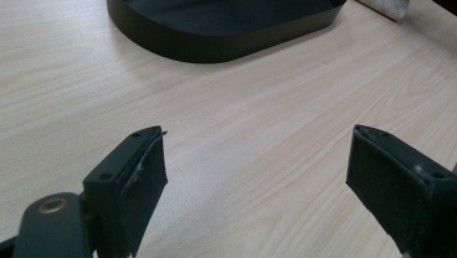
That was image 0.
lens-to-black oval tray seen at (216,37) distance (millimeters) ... 209
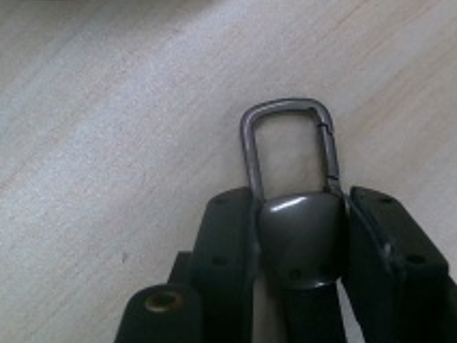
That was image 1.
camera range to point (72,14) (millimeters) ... 108
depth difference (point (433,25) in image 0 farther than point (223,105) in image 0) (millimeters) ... 214
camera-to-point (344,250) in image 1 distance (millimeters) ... 89
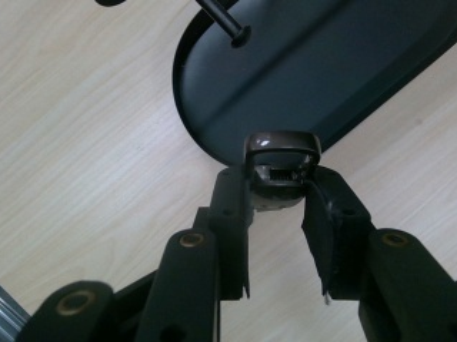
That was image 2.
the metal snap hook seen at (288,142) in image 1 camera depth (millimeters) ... 111
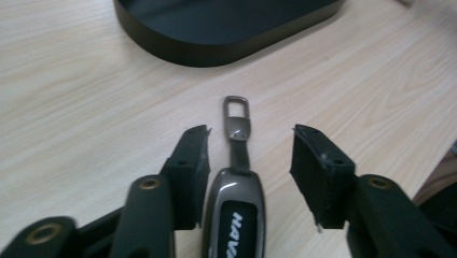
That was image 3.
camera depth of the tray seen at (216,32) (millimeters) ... 229
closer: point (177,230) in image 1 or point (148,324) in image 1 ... point (148,324) in image 1
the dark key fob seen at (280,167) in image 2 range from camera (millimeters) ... 97
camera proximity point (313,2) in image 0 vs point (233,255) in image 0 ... point (233,255) in image 0
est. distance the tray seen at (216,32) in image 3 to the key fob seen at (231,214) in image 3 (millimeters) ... 171
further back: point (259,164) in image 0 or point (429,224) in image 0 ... point (259,164) in image 0
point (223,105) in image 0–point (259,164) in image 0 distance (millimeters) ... 55
